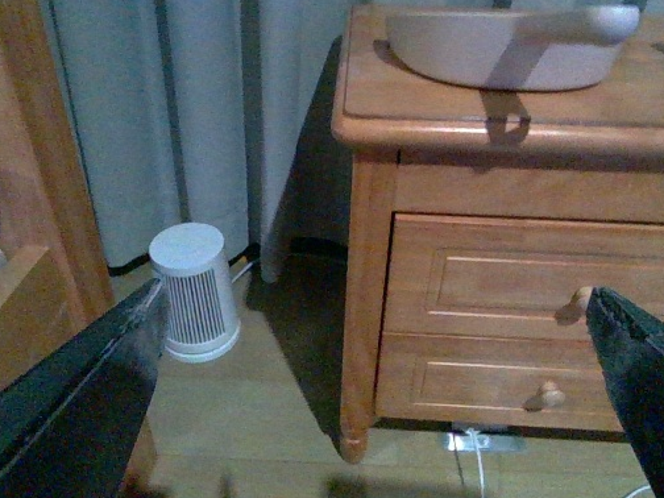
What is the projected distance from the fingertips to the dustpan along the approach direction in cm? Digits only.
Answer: 35.2
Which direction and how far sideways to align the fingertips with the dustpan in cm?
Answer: right: 13.3
